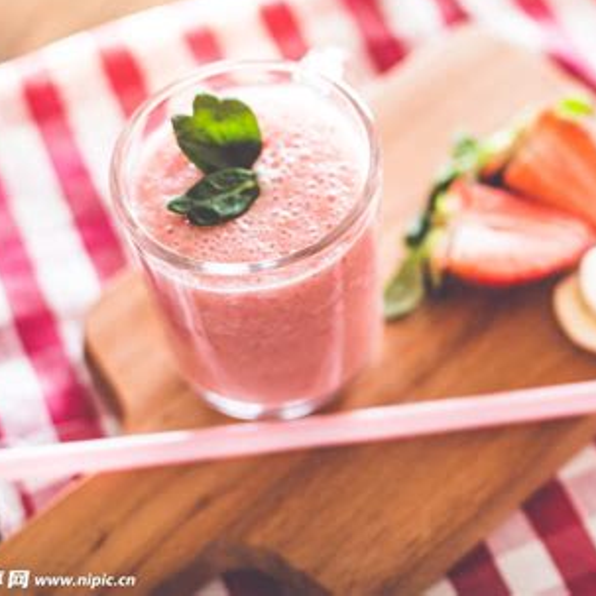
distance camera the mint sprig @ (219, 160)
I need it in cm. Round it.
39 cm
distance camera the sliced strawberry @ (508, 238)
I need it in cm. Round it.
47 cm
distance camera the glass rim
I need it in cm. Round it.
38 cm
distance camera the pink straw
I need it in cm. Round it.
44 cm
